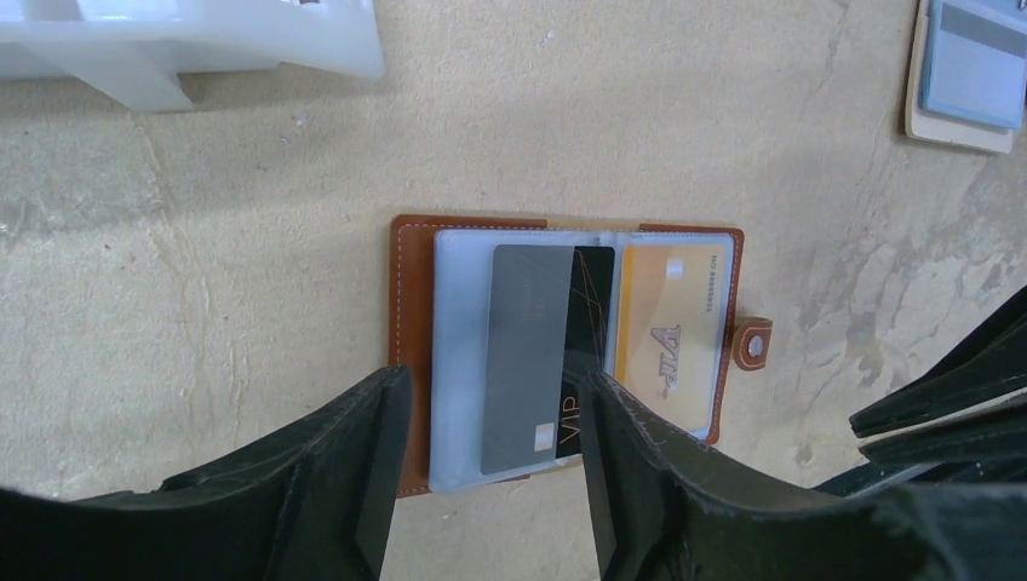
Laying a cloth over one half of the frame, left or right, which half leaves the gold card at <675, 277> covered?
(A) left
(B) right
(B) right

Would it be wrong to say the gold card at <675, 277> is in the left half of the picture?
(A) yes
(B) no
(A) yes

